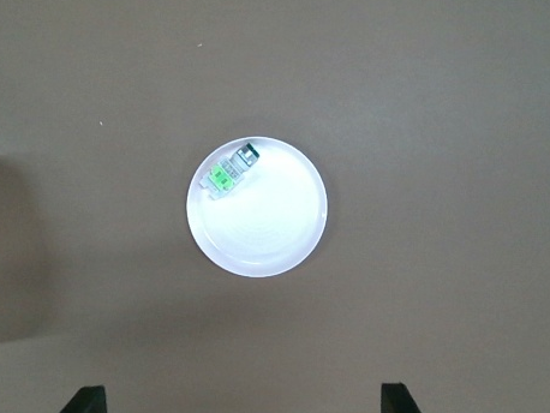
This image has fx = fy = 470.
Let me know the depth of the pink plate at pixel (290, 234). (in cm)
62

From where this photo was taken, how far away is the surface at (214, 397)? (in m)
0.65

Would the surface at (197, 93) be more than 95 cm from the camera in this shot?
no

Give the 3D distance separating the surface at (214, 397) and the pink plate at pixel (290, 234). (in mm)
257

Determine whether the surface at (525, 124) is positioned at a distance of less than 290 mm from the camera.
no

